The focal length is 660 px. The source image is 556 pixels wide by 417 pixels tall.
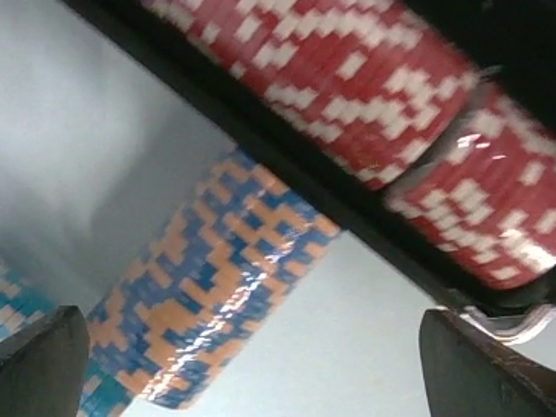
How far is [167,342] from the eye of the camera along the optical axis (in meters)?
0.17

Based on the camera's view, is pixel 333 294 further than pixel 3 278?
Yes

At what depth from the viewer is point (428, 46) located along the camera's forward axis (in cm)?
15.4

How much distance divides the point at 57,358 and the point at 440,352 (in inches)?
3.03

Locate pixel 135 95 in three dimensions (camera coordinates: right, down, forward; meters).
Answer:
(-0.043, -0.034, 0.197)

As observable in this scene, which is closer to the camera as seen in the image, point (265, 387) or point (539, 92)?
point (539, 92)

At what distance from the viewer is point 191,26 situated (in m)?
0.16

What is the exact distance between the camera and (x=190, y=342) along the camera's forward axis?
171mm

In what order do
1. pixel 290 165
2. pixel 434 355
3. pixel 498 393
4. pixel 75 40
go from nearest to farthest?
1. pixel 498 393
2. pixel 434 355
3. pixel 290 165
4. pixel 75 40

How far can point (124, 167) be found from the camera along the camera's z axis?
19.9 cm

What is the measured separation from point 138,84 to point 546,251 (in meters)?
0.12

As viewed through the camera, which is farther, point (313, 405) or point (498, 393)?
point (313, 405)

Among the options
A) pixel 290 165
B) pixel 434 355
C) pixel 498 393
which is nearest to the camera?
pixel 498 393

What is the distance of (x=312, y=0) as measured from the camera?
14.8 centimetres

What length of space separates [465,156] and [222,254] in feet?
0.21

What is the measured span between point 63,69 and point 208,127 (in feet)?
0.15

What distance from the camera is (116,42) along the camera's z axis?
0.16 metres

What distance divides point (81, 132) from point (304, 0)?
85 mm

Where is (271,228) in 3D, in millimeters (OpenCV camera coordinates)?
(-2, 5, 168)

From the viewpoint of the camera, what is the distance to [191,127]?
199 mm

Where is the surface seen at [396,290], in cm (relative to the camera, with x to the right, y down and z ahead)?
(3.7, 2.6, 20.6)

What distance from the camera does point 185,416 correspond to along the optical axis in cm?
20.9
